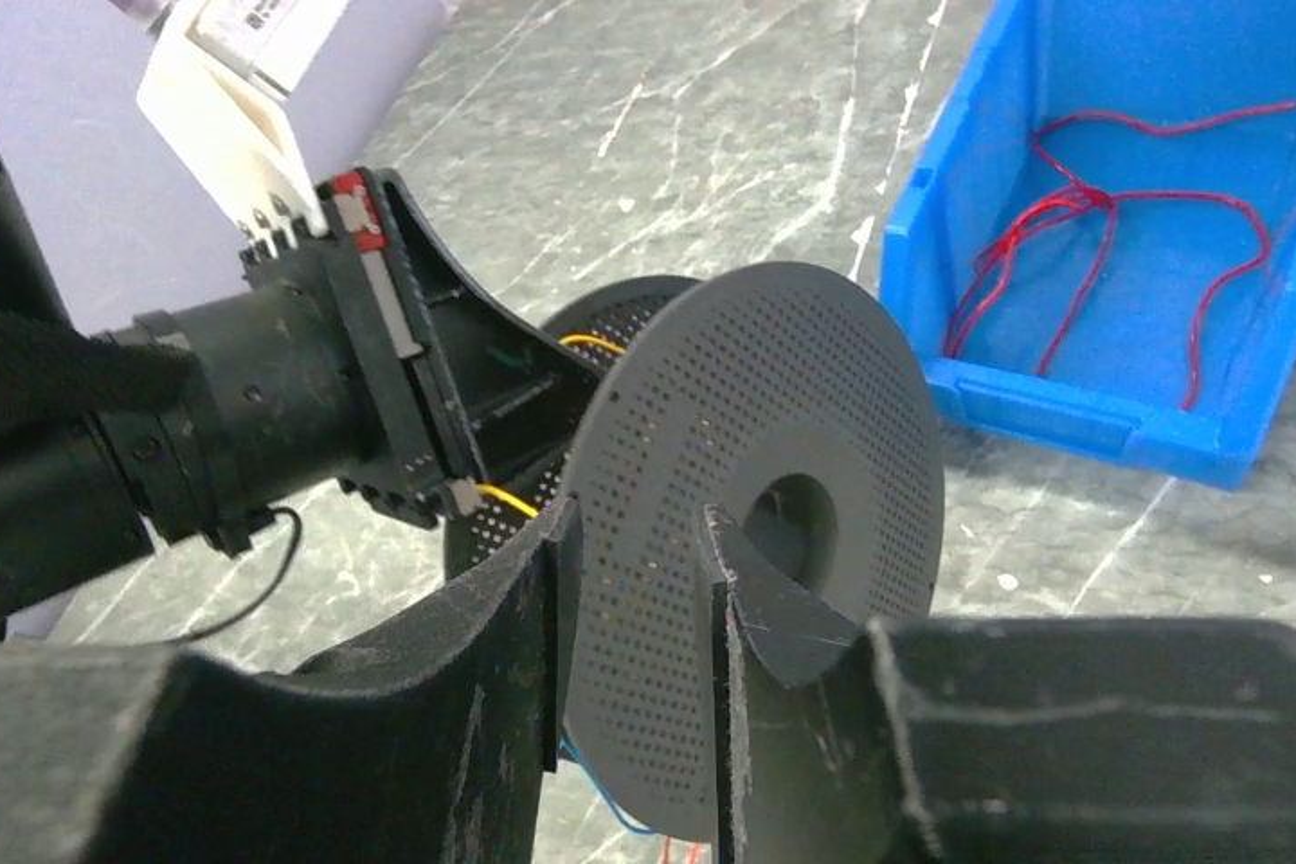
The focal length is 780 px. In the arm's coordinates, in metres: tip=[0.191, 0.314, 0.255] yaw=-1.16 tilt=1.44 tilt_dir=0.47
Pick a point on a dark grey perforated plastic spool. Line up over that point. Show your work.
Dark grey perforated plastic spool: at (765, 387)
Going straight down, the gripper lands at: (857, 744)
Gap right in the image ≈ 0.009 m (measured in the arm's xy plane; from this camera angle, the point appears left of the landing spot)
Gap up in the image ≈ 0.082 m
Image right, in the arm's axes = (cos(yaw), sin(yaw)) = (cos(-1.16), sin(-1.16)) = (0.399, -0.917)
Image up, in the arm's axes = (-sin(yaw), cos(yaw)) = (0.917, 0.399)
Move = gap right * image right + gap up * image up = 0.009 * (0.399, -0.917) + 0.082 * (0.917, 0.399) = (0.079, 0.024) m
Target = tip + move = (0.191, 0.314) + (0.079, 0.024) = (0.270, 0.338) m
Distance to move = sqrt(0.079^2 + 0.024^2) = 0.083 m
Lined up to begin with (within 0.02 m)? 0.083 >= 0.02, so no
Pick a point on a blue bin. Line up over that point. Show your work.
Blue bin: at (1169, 62)
Going straight down, the gripper lands at: (857, 744)
Gap right in the image ≈ 0.209 m
Gap up in the image ≈ 0.315 m
Image right, in the arm's axes = (cos(yaw), sin(yaw)) = (cos(-1.16), sin(-1.16)) = (0.399, -0.917)
Image up, in the arm's axes = (-sin(yaw), cos(yaw)) = (0.917, 0.399)
Move = gap right * image right + gap up * image up = 0.209 * (0.399, -0.917) + 0.315 * (0.917, 0.399) = (0.372, -0.066) m
Target = tip + move = (0.191, 0.314) + (0.372, -0.066) = (0.563, 0.248) m
Distance to move = sqrt(0.372^2 + (-0.066)^2) = 0.378 m
Lined up to begin with (within 0.02 m)? 0.378 >= 0.02, so no
